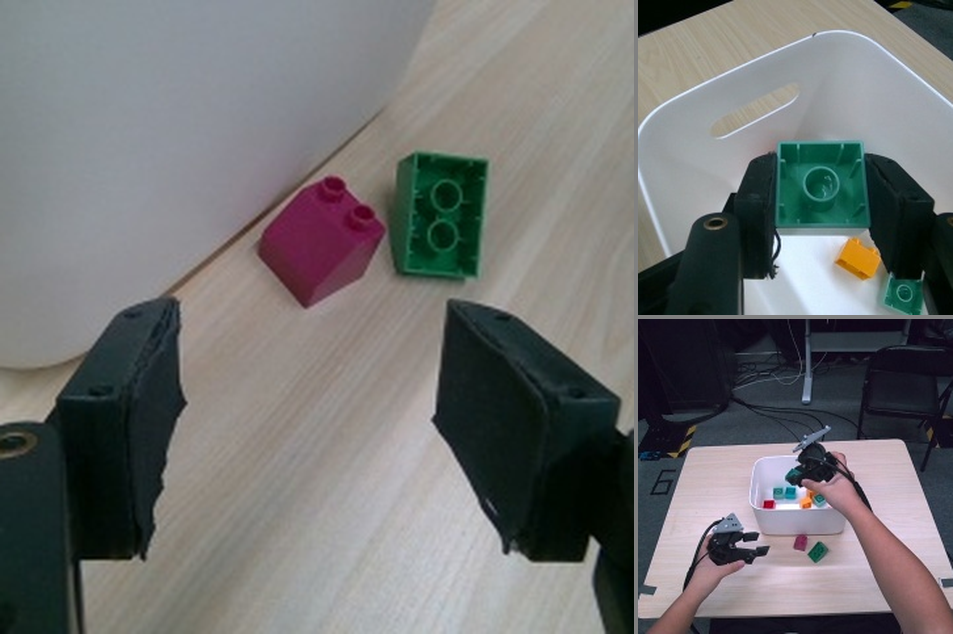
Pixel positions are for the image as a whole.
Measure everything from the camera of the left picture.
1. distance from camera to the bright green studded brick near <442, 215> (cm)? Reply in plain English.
From the lens, the bright green studded brick near <442, 215> is about 23.2 centimeters away.
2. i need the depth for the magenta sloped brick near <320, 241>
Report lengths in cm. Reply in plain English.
From where the picture was taken, the magenta sloped brick near <320, 241> is about 20.9 centimeters away.
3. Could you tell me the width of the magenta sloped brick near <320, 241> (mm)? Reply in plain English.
A gripper closing on the magenta sloped brick near <320, 241> needs an opening of about 41 millimeters.
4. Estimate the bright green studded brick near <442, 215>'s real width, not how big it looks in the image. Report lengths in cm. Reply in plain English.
The physical width of the bright green studded brick near <442, 215> comes out to 3.5 centimeters.
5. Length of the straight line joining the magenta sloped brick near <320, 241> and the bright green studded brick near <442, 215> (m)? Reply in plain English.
Taking depth into account, the magenta sloped brick near <320, 241> and the bright green studded brick near <442, 215> are 0.058 meters apart.
